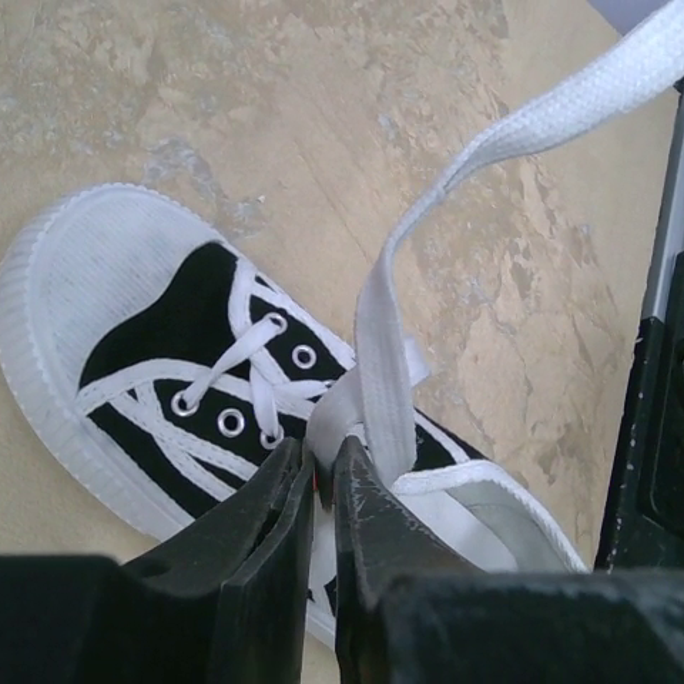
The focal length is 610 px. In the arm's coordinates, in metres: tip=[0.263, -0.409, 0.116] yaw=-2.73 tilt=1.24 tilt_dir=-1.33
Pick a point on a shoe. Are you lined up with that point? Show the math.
Shoe: pixel (171, 364)
Where the gripper would land, going straight down: (212, 498)
Error right in the image ≈ -0.028 m
Error up in the image ≈ 0.035 m
Image right, in the arm's axes = (cos(yaw), sin(yaw)) = (cos(-2.73), sin(-2.73)) = (-0.916, -0.400)
Image up, in the arm's axes = (-sin(yaw), cos(yaw)) = (0.400, -0.916)
Move = error right * image right + error up * image up = -0.028 * (-0.916, -0.400) + 0.035 * (0.400, -0.916) = (0.040, -0.021) m
New position = tip + move = (0.263, -0.409) + (0.040, -0.021) = (0.303, -0.430) m
Distance to move = sqrt(0.040^2 + (-0.021)^2) = 0.045 m
Lined up (within 0.02 m)? 0.045 >= 0.02, so no
